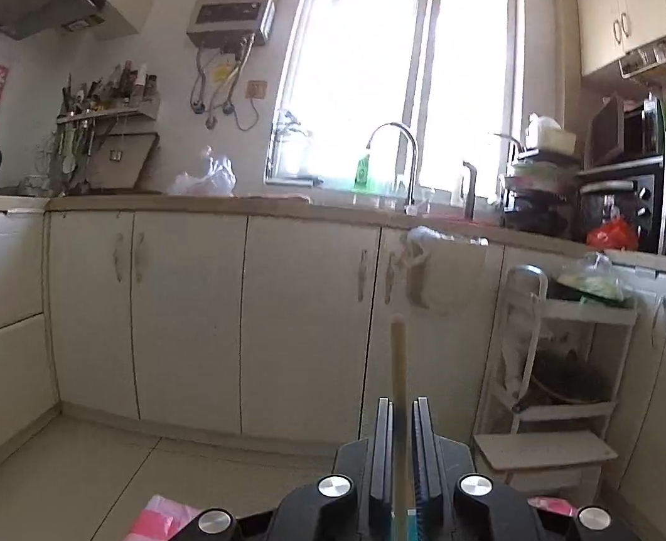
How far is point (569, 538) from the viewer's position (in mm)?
51

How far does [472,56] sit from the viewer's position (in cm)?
162.1

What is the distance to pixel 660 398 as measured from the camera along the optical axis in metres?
0.70

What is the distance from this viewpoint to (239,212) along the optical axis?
1057 millimetres

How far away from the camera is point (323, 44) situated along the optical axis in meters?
1.60

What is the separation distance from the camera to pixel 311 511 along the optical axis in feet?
0.22

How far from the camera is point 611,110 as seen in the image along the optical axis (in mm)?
1145

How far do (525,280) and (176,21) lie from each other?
73.60 inches

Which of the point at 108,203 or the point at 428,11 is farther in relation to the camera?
the point at 428,11

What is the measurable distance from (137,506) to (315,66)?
1.79 metres

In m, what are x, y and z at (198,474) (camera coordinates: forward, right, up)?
(0.994, -0.427, -0.586)

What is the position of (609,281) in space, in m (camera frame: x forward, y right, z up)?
(0.849, 0.735, -0.012)

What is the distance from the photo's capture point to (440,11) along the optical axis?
1.60 metres

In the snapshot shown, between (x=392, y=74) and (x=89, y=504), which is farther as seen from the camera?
(x=392, y=74)

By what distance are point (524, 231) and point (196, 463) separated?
1.45m

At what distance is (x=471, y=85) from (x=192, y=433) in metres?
1.87

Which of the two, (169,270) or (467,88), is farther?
(467,88)
